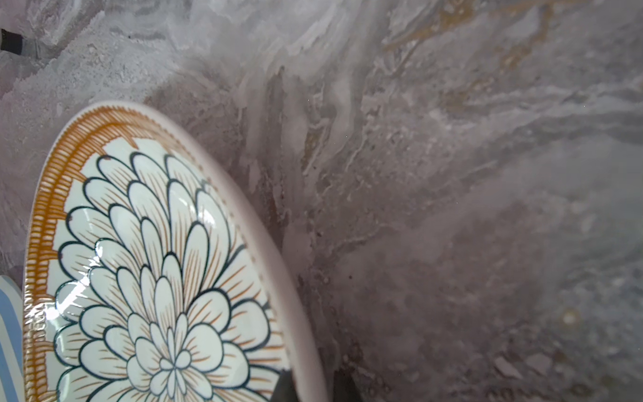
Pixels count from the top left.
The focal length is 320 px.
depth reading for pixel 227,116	5.2 inches
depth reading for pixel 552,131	2.9 inches
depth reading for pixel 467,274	3.3 inches
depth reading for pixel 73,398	6.7 inches
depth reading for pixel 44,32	9.4 inches
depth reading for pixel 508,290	3.1 inches
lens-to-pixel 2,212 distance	12.4 inches
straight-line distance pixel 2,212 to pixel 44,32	7.5 inches
